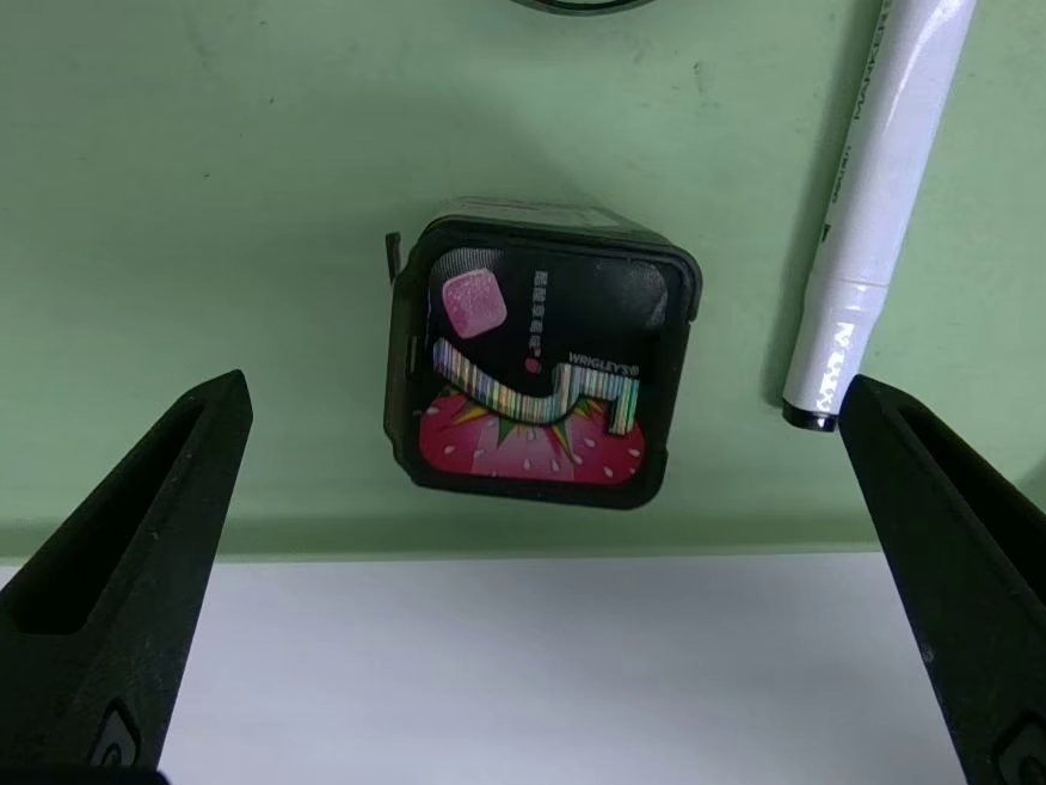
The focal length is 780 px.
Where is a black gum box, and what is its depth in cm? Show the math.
Position in the image: (546, 294)
Edges: (391, 337), (682, 365)
Size in the image = sqrt((682 - 391)^2 + (365 - 337)^2) = 292 px
True size ≈ 4.3 cm
Distance = focal length * true size / size in the image = 780 * 4.3 / 292 = 11.5 cm
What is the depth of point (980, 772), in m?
0.083
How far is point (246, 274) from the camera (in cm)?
18.9
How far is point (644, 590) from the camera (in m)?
0.218
